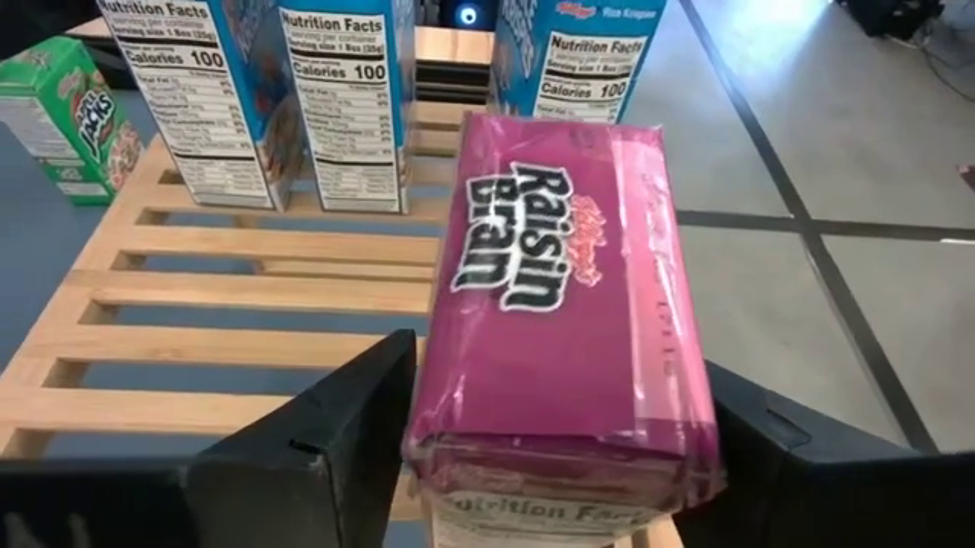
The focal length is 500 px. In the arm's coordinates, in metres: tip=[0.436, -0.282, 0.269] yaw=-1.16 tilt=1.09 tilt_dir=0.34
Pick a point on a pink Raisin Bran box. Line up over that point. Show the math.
Pink Raisin Bran box: pixel (559, 446)
Spot straight below the gripper: (530, 362)
Offset right in the image ≈ -0.004 m
Offset up in the image ≈ -0.032 m
Image right, in the arm's axes = (cos(yaw), sin(yaw)) = (cos(-1.16), sin(-1.16)) = (0.399, -0.917)
Image up, in the arm's axes = (-sin(yaw), cos(yaw)) = (0.917, 0.399)
Move = offset right × image right + offset up × image up = -0.004 × (0.399, -0.917) + (-0.032) × (0.917, 0.399) = (-0.031, -0.009) m
New position = tip + move = (0.436, -0.282) + (-0.031, -0.009) = (0.405, -0.291) m
Length of the move = √((-0.031)² + (-0.009)²) = 0.032 m
Lined up before moving (within 0.02 m)? 0.032 ≥ 0.02, so no
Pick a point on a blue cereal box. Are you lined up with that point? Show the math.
Blue cereal box: pixel (201, 46)
Spot straight below the gripper: (530, 362)
Offset right in the image ≈ -0.110 m
Offset up in the image ≈ 0.116 m
Image right, in the arm's axes = (cos(yaw), sin(yaw)) = (cos(-1.16), sin(-1.16)) = (0.399, -0.917)
Image up, in the arm's axes = (-sin(yaw), cos(yaw)) = (0.917, 0.399)
Move = offset right × image right + offset up × image up = -0.110 × (0.399, -0.917) + 0.116 × (0.917, 0.399) = (0.062, 0.147) m
New position = tip + move = (0.436, -0.282) + (0.062, 0.147) = (0.498, -0.135) m
Length of the move = √(0.062² + 0.147²) = 0.160 m
Lined up (within 0.02 m)? 0.160 ≥ 0.02, so no
